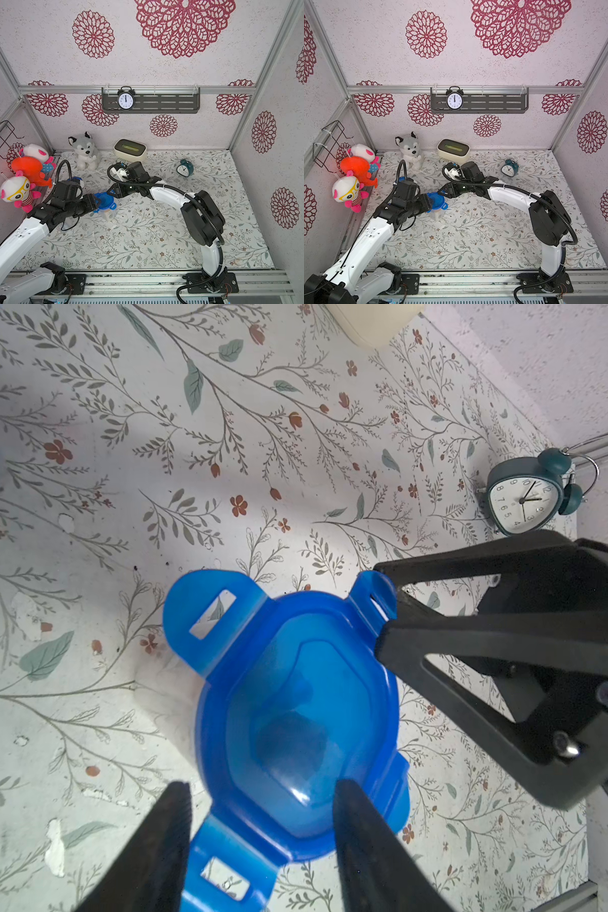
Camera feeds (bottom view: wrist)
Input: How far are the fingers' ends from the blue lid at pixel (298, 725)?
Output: 3.1cm.
